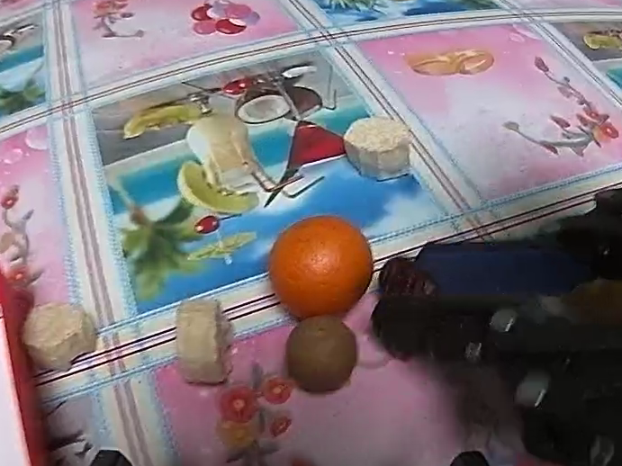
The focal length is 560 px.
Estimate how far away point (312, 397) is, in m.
0.17
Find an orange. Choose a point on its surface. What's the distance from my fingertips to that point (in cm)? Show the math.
Where the fingertips would meet: at (290, 457), depth: about 13.1 cm
Orange: at (320, 266), depth: about 16.5 cm
Forward = object depth - fingertip depth = 16.5 - 13.1 = 3.4 cm
Right of the fingertips: about 0.9 cm
Down from the fingertips: about -4.8 cm
Straight-line distance = sqrt(forward^2 + right^2 + down^2) = sqrt(3.4^2 + 0.9^2 + (-4.8)^2) = 6.0 cm
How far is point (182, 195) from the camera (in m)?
0.22
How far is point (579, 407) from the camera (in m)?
0.10
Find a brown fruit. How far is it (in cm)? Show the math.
Position in the image: (320, 343)
Edge pixels: (321, 317), (321, 392)
Apparent size = 392 - 317 = 75 px
Actual size: about 2.3 cm
Depth = focal length * actual size / apparent size = 560 * 2.3 / 75 = 17.2 cm
